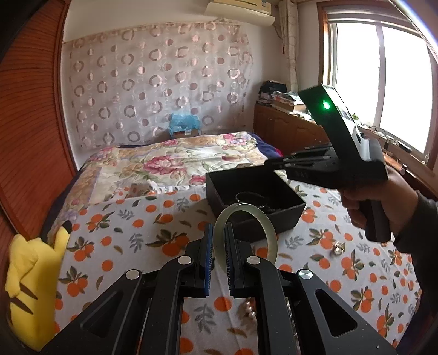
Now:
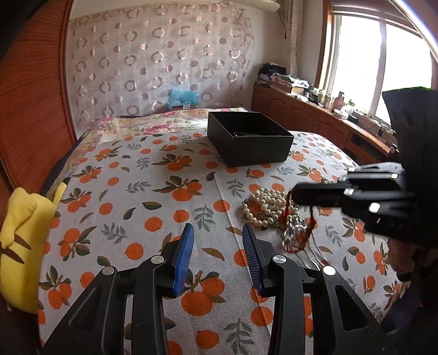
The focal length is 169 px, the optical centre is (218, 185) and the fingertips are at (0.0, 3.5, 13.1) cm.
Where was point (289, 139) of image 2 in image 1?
[299, 209]
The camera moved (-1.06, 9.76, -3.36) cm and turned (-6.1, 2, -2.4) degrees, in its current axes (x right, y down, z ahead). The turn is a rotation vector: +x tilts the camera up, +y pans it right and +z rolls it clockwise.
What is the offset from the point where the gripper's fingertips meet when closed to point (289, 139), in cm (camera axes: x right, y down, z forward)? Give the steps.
Same point in image 1: (299, 209)
Lens distortion: too large to triangulate
Estimated depth ≈ 27.6 cm
Right of the camera ≈ 12.7 cm
Down from the camera ≈ -8.3 cm
From the fingertips = (right, down, depth) − fingertips = (12.7, -8.3, 27.6) − (0.0, 3.5, 13.1) = (12.7, -11.8, 14.5) cm
Between the fingers? no
